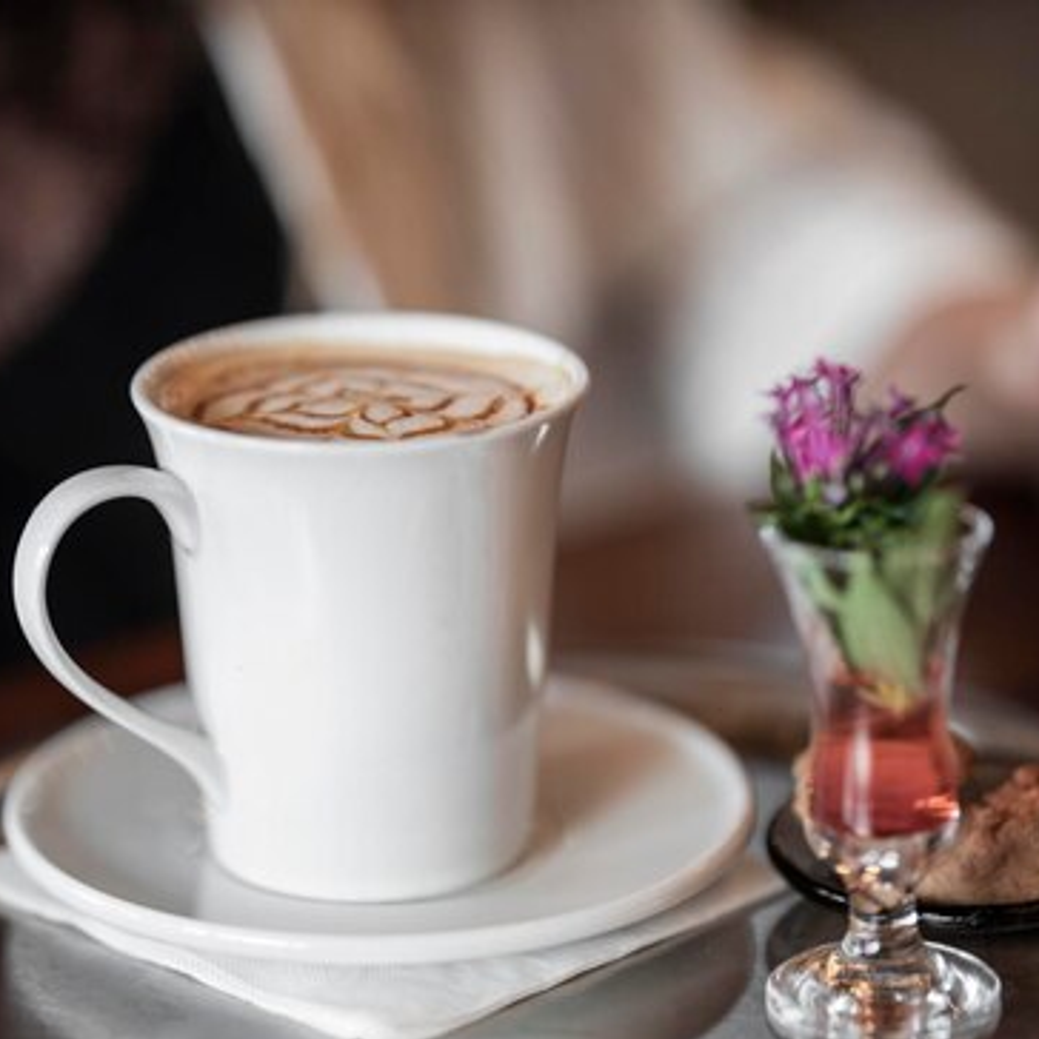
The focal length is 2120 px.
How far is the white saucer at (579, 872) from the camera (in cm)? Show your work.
Endpoints: (15, 858), (754, 792)
Real size ≈ 20.6 cm
Size in pixels = √((754 − 15)² + (858 − 792)²) = 742 px
Depth = focal length × real size / size in pixels = 2120 × 20.6 / 742 = 58.9 cm
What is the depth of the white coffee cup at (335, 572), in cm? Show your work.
Endpoints: (320, 313), (320, 901)
Real size ≈ 15.1 cm
Size in pixels = 901 − 313 = 588 px
Depth = focal length × real size / size in pixels = 2120 × 15.1 / 588 = 54.4 cm
